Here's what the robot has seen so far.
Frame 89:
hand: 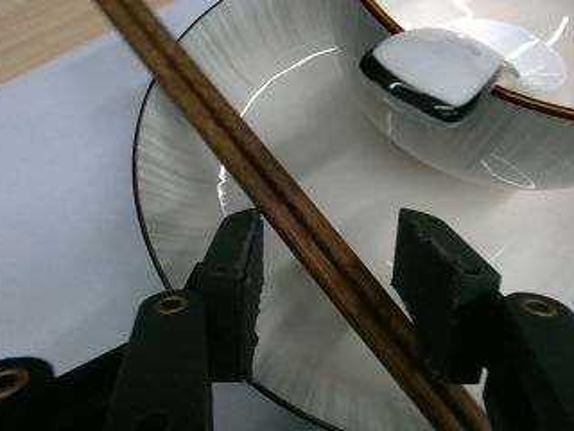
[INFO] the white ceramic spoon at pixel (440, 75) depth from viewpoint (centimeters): 5
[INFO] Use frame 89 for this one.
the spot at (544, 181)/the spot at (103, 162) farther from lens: spot at (103, 162)
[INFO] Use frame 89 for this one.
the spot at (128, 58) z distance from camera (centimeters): 17
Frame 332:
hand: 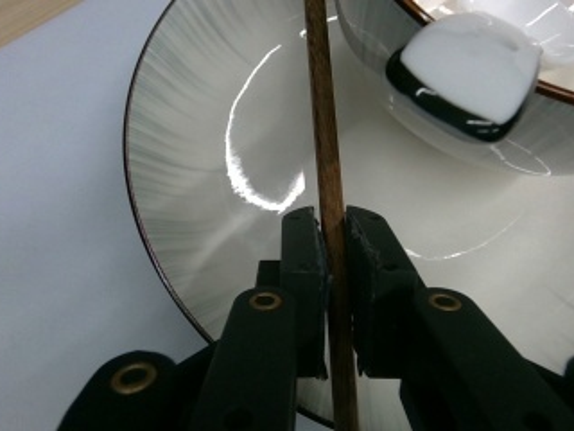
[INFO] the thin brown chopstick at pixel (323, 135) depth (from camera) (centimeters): 11
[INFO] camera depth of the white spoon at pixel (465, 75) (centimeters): 5
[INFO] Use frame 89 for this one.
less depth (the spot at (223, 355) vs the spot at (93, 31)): spot at (223, 355)
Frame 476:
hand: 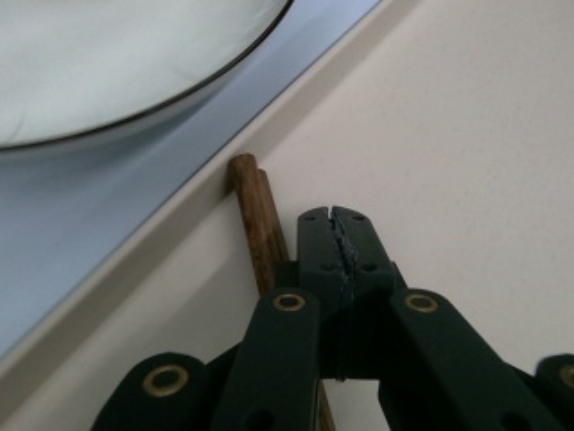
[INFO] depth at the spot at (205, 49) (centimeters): 13
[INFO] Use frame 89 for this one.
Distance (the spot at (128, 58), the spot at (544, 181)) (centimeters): 17
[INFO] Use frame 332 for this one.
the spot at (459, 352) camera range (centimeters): 6
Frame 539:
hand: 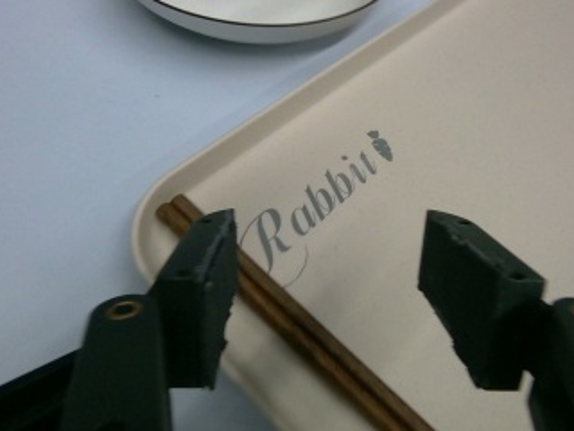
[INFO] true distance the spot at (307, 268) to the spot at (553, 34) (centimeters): 25
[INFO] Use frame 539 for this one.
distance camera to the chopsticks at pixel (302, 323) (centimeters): 15
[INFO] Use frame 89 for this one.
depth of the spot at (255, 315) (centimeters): 8
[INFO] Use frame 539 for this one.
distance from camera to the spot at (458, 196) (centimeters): 19
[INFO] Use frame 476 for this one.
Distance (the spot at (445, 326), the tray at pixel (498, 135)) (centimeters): 11
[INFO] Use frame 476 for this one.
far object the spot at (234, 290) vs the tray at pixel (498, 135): tray at pixel (498, 135)
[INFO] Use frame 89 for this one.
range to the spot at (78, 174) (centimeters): 15
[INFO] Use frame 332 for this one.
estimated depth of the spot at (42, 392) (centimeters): 12
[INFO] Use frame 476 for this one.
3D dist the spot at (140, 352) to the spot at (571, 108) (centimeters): 18
